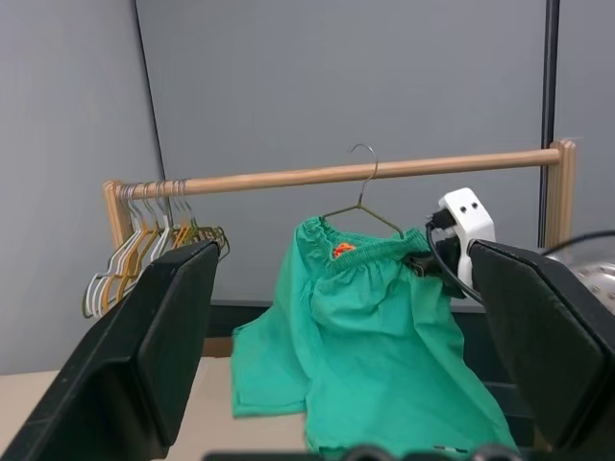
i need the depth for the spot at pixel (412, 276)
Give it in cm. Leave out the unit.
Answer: 48.2
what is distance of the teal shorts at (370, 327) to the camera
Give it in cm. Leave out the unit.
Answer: 51.6
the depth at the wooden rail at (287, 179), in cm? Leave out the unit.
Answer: 67.1
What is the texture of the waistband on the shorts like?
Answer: It is gathered into small folds and wrinkles.
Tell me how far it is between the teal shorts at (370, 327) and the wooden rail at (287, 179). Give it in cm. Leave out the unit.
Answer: 29.6
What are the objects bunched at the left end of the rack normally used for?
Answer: They are hangers, used for hanging up clothes.
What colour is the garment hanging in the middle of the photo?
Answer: Teal green
